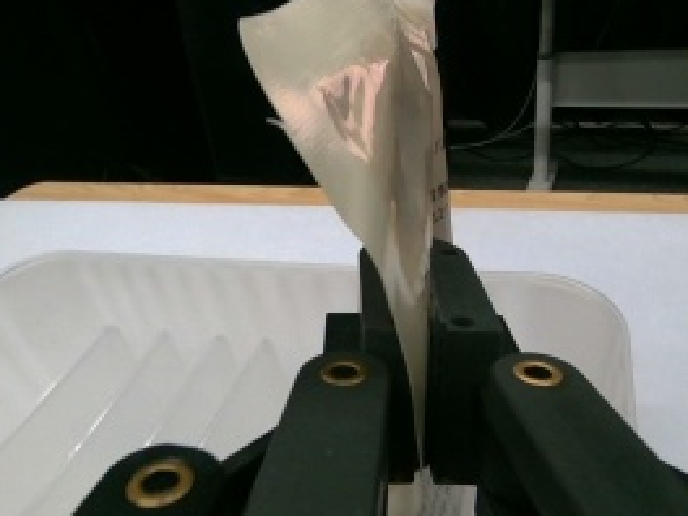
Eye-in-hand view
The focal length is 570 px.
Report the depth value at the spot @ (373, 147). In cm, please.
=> 8.0cm
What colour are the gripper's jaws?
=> The gripper's jaws are black.
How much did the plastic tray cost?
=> I can't tell the tray's price from the photo.
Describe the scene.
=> A gripper is holding a thin, crinkled, pale packet-like item upright over a translucent plastic tray with ridges. The tray rests on a white surface with a wood-toned edge. The background is dark, with a grey frame and some cables at the right.
